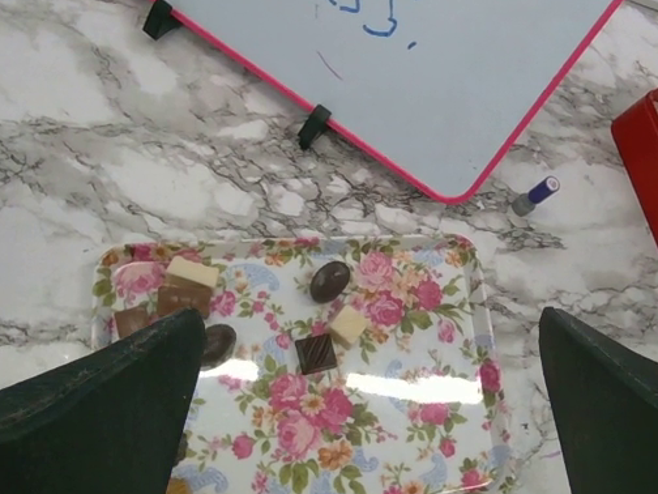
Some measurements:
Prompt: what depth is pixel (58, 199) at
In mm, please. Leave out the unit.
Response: 438

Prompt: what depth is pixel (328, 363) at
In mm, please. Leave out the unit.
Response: 423

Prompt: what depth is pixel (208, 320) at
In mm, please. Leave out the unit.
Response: 426

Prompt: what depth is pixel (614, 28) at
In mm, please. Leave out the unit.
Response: 610

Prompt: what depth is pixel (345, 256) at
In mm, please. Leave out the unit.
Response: 462

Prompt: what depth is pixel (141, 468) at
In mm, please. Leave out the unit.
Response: 117

